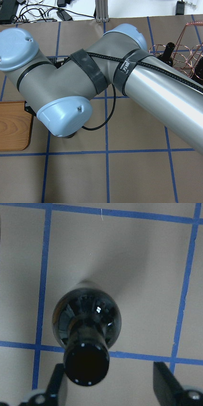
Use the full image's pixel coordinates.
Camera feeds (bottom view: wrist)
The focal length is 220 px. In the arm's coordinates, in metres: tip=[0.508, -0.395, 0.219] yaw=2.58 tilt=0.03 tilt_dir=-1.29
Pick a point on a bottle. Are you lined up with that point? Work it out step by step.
Bottle: at (87, 320)
Going straight down, the gripper lands at: (106, 347)
Offset right in the image ≈ -0.019 m
Offset up in the image ≈ 0.032 m
Image right, in the arm's axes = (cos(yaw), sin(yaw)) = (cos(2.58), sin(2.58)) = (-0.846, 0.533)
Image up, in the arm's axes = (-sin(yaw), cos(yaw)) = (-0.533, -0.846)
Move = offset right · image right + offset up · image up = -0.019 · (-0.846, 0.533) + 0.032 · (-0.533, -0.846) = (-0.001, -0.037) m
New position = tip + move = (0.508, -0.395) + (-0.001, -0.037) = (0.507, -0.432) m
Length of the move = √((-0.001)² + (-0.037)²) = 0.037 m
Lined up (within 0.02 m)? 0.037 ≥ 0.02, so no
